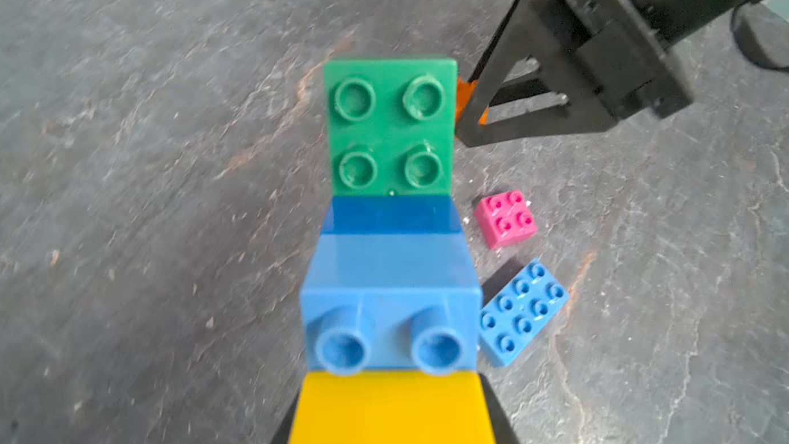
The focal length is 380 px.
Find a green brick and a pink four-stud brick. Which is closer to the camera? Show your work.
Green brick: pixel (389, 99), depth ≈ 8.5 cm
Pink four-stud brick: pixel (506, 222), depth ≈ 26.6 cm
Comparison: 8.5 < 26.6
Answer: green brick
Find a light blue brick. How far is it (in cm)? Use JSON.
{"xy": [528, 302], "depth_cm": 24.4}
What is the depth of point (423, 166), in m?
0.088
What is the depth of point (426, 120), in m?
0.084
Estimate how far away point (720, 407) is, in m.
0.246
